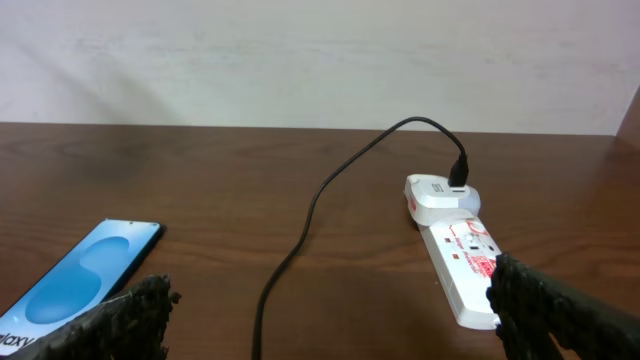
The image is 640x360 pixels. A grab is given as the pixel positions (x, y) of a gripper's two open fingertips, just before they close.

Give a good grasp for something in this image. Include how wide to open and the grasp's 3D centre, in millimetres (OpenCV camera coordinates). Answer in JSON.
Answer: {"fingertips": [[407, 210], [489, 210]], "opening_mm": 89, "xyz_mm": [139, 33, 343]}

